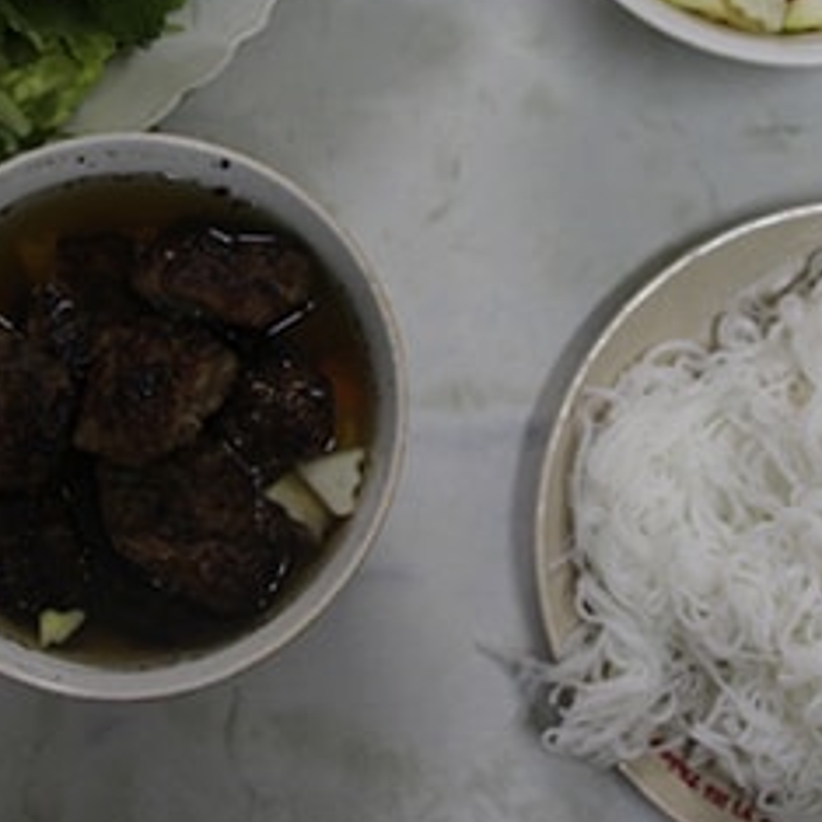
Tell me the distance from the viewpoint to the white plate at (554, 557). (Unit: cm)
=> I'd estimate 67.8 cm.
